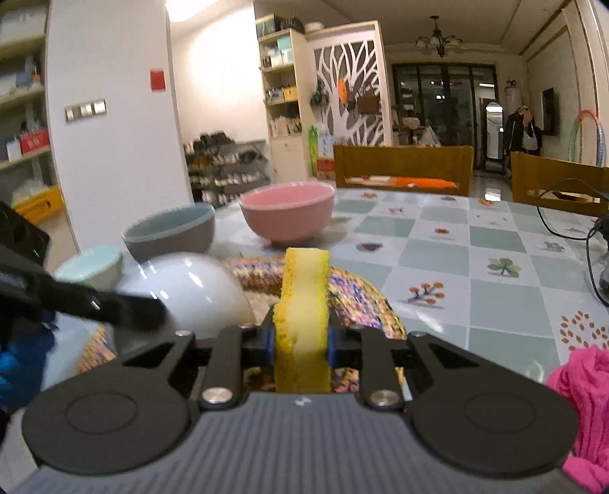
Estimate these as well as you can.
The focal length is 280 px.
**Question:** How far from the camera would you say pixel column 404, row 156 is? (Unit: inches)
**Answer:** Its depth is about 29.5 in.

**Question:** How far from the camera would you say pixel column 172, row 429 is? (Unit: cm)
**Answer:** Looks like 4.2 cm.

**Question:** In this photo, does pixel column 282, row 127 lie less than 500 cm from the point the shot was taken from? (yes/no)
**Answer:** Yes

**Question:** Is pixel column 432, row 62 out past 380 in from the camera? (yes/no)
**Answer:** No

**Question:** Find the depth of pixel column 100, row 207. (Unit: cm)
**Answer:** Maybe 127.2 cm.

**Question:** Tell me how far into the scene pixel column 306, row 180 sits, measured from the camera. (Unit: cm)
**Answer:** Depth: 277.0 cm.

